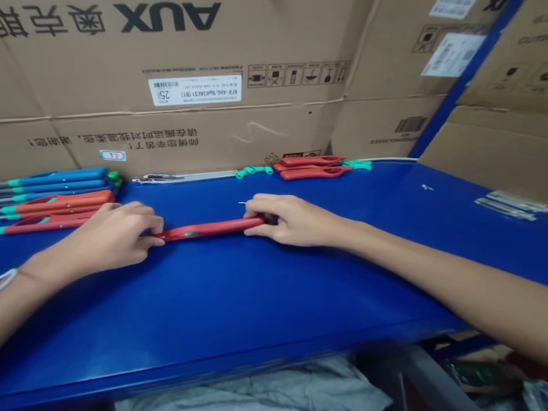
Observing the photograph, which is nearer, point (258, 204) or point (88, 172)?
point (258, 204)

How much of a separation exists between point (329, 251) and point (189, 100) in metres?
0.36

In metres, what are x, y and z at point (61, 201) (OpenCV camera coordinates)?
(-0.328, -0.006, 0.295)

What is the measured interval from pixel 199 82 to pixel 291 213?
0.30 metres

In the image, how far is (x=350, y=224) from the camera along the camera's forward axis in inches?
10.91

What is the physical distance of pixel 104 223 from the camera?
20.7cm

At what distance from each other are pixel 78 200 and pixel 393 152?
0.68m

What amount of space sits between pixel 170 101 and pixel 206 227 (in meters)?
0.27

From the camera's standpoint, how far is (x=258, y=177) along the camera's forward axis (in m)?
0.49

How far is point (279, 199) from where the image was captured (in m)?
0.28

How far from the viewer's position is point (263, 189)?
48.6 centimetres

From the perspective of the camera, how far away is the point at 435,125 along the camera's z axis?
57.9 cm

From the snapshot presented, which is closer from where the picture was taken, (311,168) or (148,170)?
(148,170)

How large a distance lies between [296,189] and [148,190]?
0.996ft

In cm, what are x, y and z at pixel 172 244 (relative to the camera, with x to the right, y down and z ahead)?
(-13.1, 6.7, 28.3)

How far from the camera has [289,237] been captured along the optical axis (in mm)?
271

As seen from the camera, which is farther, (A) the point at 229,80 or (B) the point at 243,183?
(B) the point at 243,183

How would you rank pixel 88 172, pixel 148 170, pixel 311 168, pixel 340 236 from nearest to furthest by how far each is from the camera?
pixel 340 236, pixel 88 172, pixel 148 170, pixel 311 168

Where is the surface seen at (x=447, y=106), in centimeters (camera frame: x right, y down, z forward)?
(33.3, -26.2, 54.6)

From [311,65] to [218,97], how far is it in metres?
0.16

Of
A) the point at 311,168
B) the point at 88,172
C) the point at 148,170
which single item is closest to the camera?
the point at 88,172

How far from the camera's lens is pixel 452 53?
18.19 inches

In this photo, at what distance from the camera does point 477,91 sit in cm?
48.6
